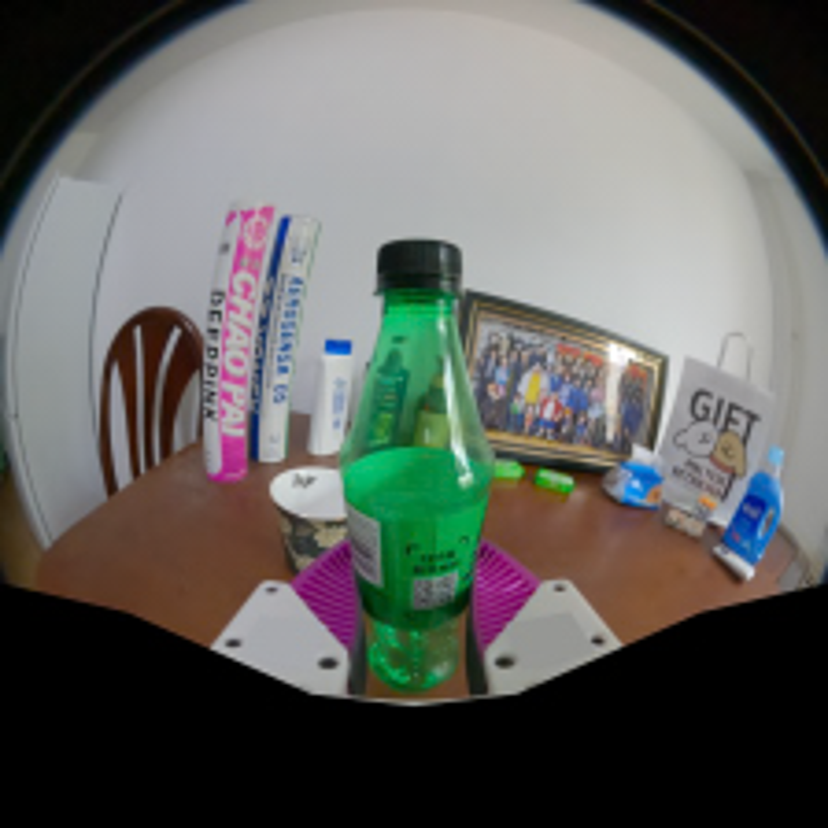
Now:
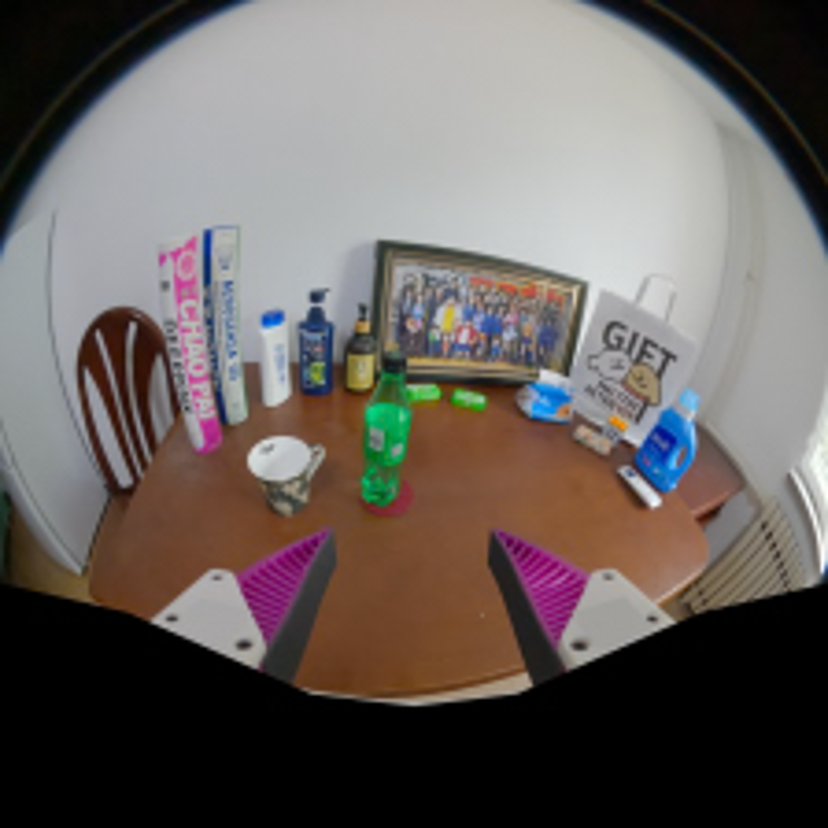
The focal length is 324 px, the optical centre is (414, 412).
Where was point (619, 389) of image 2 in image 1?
[707, 466]
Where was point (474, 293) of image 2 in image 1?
[561, 362]
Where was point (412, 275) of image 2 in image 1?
[497, 334]
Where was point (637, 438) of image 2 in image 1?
[725, 517]
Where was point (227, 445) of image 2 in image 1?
[249, 480]
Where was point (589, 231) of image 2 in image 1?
[665, 302]
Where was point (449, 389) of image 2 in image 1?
[532, 468]
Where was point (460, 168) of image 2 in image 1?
[545, 227]
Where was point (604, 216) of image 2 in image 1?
[676, 287]
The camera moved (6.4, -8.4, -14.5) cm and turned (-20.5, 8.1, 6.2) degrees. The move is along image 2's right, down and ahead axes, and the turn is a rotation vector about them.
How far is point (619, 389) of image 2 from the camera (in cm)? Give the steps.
In image 1: (707, 466)
Lens distortion: too large to triangulate
Estimated depth ≈ 74.3 cm
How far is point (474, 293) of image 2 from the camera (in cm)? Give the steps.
In image 1: (561, 362)
Lens distortion: too large to triangulate
Estimated depth ≈ 78.5 cm
